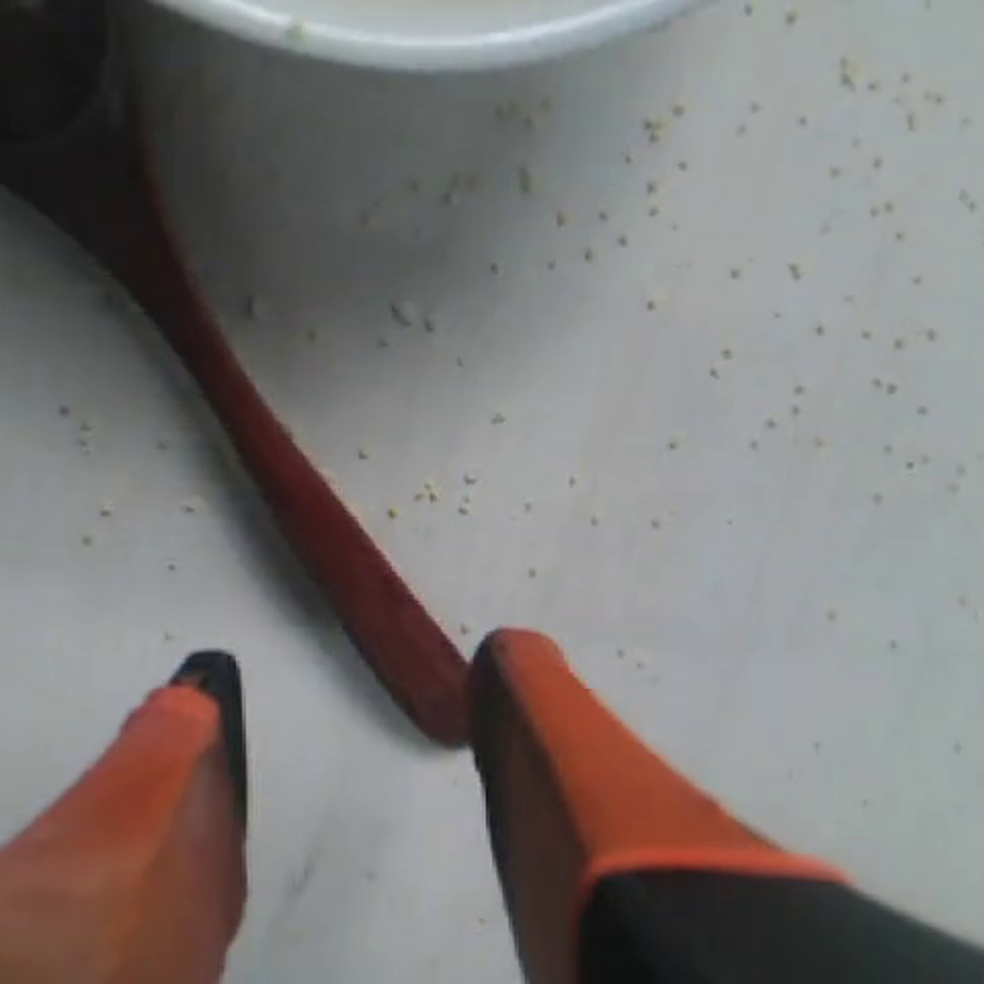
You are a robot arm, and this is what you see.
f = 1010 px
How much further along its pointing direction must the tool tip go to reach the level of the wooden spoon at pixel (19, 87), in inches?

To be level with the wooden spoon at pixel (19, 87), the gripper must still advance 2.0 inches.

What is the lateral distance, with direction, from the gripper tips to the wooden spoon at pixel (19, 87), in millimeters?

To line the gripper up with the wooden spoon at pixel (19, 87), it needs to move 48 millimeters left.

